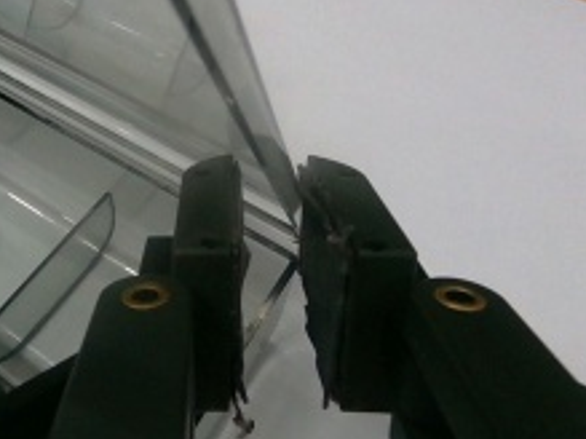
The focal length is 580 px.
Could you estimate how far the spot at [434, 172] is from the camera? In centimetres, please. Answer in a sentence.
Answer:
The range from the camera to the spot at [434, 172] is 22.7 centimetres.
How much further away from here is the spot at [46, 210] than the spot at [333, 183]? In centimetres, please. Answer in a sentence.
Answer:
The spot at [46, 210] is farther from the camera than the spot at [333, 183] by 9.5 centimetres.
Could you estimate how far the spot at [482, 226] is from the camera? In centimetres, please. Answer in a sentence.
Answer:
The spot at [482, 226] sits 21.6 centimetres from the camera.
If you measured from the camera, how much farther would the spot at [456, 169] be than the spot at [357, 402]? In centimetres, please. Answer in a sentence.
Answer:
With the spot at [357, 402] set to zero depth, the spot at [456, 169] sits at 14.4 centimetres.
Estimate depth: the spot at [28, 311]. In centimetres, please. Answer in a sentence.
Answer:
In camera coordinates, the spot at [28, 311] has a depth of 16.2 centimetres.
